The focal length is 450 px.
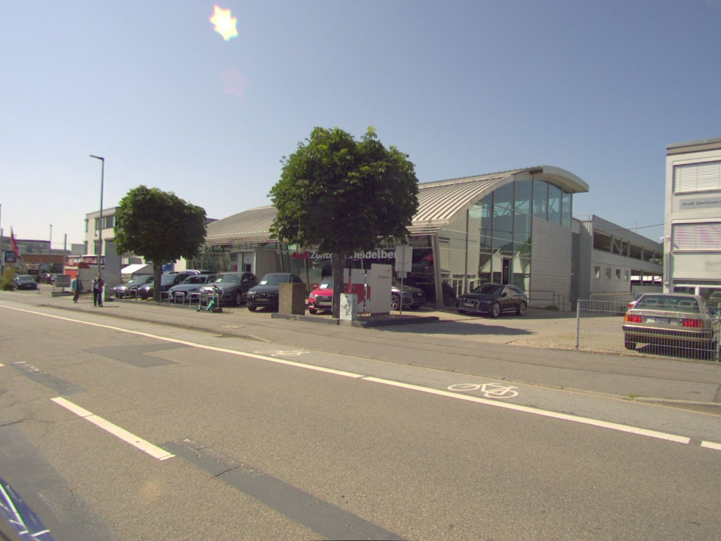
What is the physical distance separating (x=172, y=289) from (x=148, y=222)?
3.65m

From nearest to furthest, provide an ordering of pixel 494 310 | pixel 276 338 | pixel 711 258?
pixel 276 338 < pixel 494 310 < pixel 711 258

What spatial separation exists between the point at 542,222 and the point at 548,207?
1.71 m

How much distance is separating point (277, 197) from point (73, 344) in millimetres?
7832

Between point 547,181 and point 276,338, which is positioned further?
point 547,181

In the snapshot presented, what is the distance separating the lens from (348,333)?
1300 cm

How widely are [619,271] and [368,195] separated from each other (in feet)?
148

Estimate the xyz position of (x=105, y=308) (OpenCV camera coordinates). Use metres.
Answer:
(-12.99, 1.87, 22.89)

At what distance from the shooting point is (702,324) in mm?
9634

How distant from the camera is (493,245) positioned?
88.1ft

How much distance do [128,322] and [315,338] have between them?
8.99m

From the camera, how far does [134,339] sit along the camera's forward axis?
11.7m

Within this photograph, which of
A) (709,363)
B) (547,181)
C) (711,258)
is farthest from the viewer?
(547,181)

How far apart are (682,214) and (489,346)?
19.5 metres

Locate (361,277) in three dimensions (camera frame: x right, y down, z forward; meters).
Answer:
(0.04, 0.27, 18.25)

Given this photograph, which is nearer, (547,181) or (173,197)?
(173,197)

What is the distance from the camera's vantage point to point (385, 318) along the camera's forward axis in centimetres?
1724

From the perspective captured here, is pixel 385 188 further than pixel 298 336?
Yes

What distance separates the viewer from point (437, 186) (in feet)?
95.9

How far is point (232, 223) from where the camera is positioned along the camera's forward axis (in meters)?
38.2

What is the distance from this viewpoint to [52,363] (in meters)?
8.00

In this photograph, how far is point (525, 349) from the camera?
10.3m

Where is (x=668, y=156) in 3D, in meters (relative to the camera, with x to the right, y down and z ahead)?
(16.46, -5.94, 23.98)
